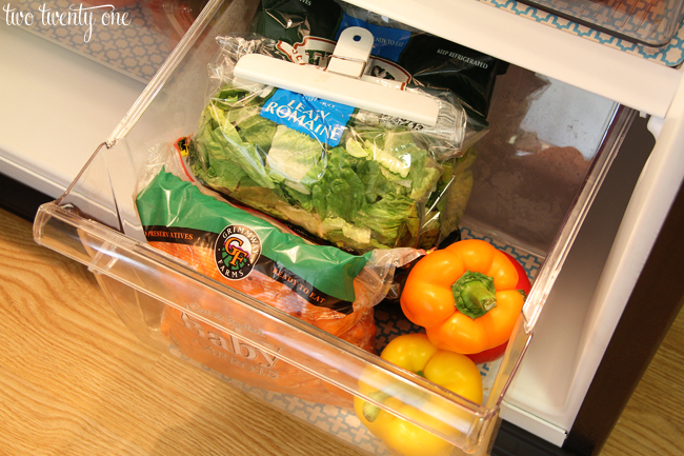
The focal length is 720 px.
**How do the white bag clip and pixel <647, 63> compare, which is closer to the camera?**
pixel <647, 63>

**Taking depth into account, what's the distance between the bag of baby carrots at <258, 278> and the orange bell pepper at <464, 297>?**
approx. 14.2 cm

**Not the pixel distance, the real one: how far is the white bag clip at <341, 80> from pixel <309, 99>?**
approx. 2.6 cm

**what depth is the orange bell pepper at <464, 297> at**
approx. 48.9 cm

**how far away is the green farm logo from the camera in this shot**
approx. 49.4 cm

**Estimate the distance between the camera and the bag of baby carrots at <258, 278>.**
approx. 49.4 cm

